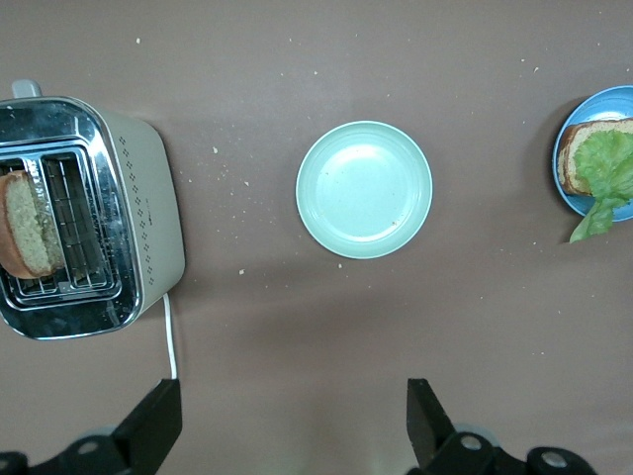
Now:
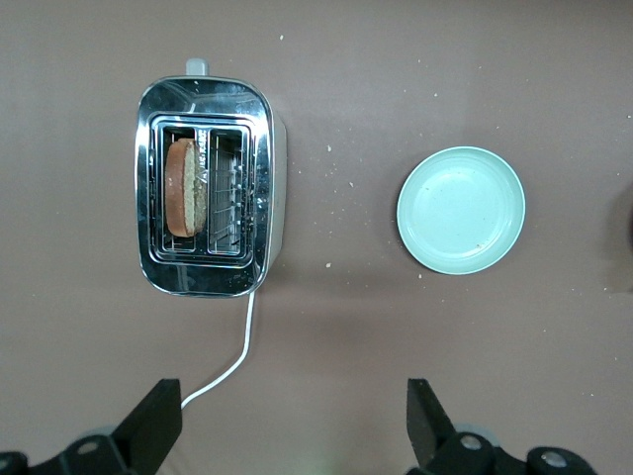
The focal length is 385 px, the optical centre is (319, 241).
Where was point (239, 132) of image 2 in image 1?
[73, 153]
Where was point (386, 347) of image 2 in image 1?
[321, 345]
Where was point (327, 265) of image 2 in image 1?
[241, 272]
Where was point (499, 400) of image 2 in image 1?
[450, 376]
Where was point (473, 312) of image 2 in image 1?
[403, 292]
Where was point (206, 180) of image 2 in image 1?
[49, 212]
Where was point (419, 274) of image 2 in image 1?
[339, 264]
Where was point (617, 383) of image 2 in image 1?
[565, 336]
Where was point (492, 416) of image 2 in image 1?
[445, 394]
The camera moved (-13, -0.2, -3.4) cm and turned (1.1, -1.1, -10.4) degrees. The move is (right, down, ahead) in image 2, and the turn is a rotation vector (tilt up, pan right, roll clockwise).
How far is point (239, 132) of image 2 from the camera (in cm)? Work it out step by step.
Same point in image 1: (73, 153)
Lens distortion: small
Without the rotation = (73, 153) rotated by (-1.1, 1.1, 10.4) degrees = (103, 120)
Parallax in x = 103 − 239 = -136 px
Pixels from centre = 103 − 319 = -216 px
Depth = (focal length × move right − pixels from centre × move ahead) ÷ parallax = (385 × (-13) − (-216) × (-3.4)) ÷ (-136) = (-5005 − 734.4) ÷ (-136) = -5739.4 ÷ (-136) = 42.2 cm
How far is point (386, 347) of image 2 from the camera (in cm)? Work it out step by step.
Same point in image 1: (321, 345)
Lens distortion: small
Without the rotation = (321, 345) rotated by (-1.1, 1.1, 10.4) degrees = (309, 352)
Parallax in x = 309 − 386 = -77 px
Pixels from centre = 309 − 319 = -10 px
Depth = (focal length × move right − pixels from centre × move ahead) ÷ parallax = (385 × (-13) − (-10) × (-3.4)) ÷ (-77) = (-5005 − 34) ÷ (-77) = -5039 ÷ (-77) = 65.4 cm
